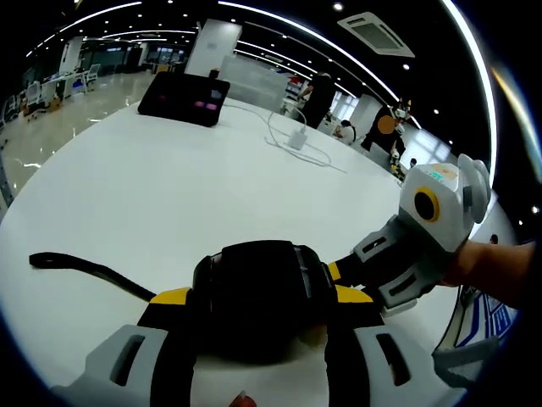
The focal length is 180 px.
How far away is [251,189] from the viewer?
276mm

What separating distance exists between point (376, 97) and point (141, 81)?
286.45 inches

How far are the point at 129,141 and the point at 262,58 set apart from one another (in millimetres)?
6752

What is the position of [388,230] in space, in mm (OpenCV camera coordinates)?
(121, 24, 146)

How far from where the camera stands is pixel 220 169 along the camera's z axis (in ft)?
0.939

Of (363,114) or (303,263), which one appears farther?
(363,114)

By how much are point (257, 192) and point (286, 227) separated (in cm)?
7.3

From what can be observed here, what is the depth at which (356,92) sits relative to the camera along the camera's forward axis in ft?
16.499

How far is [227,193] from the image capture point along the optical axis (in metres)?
0.246

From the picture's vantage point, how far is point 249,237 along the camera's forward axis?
7.95 inches

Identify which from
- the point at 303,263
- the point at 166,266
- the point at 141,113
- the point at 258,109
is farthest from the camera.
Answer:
the point at 258,109

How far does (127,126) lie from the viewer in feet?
0.940

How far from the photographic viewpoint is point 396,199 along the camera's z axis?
0.682 metres

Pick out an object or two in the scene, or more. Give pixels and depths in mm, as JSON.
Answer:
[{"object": "case", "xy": [258, 270], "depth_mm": 81}]

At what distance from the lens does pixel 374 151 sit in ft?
4.302

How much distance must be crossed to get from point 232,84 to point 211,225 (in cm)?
102.8

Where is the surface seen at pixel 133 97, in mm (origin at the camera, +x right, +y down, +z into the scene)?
(-2868, -2350, 2543)

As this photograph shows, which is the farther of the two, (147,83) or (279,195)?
(147,83)
